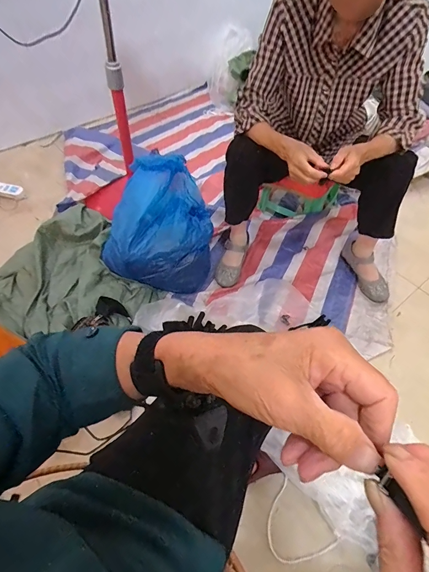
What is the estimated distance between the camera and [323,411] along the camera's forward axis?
0.169 metres

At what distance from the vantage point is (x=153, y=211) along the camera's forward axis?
1.028 m

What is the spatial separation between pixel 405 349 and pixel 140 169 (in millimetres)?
1024

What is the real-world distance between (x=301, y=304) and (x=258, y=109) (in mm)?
591

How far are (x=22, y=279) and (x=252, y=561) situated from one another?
1.168 metres

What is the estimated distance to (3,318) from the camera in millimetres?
1003

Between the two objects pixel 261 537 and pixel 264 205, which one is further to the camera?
pixel 264 205

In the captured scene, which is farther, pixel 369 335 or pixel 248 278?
pixel 248 278

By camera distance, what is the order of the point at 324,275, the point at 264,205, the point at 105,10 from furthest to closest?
the point at 264,205, the point at 324,275, the point at 105,10

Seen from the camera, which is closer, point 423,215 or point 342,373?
point 342,373

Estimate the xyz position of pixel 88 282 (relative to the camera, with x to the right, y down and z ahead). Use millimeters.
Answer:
(-448, -13, 1156)

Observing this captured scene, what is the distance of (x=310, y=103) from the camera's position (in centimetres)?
88.9

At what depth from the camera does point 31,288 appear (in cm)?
123.8

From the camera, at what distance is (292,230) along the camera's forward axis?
127.7cm

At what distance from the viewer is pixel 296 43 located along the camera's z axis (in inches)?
30.16

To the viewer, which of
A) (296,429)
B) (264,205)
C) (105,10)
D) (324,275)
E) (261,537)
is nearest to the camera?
(296,429)

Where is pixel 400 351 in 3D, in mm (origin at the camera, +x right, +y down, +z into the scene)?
(566, 199, 989)

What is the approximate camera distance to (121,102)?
43.56 inches

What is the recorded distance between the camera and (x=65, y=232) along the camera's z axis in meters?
1.235

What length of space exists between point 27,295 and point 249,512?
1.041 meters

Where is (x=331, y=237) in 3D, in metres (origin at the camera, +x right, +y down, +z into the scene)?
(0.455, -0.191, 1.269)

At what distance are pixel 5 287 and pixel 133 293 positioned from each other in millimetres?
553

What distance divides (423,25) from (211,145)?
1198mm
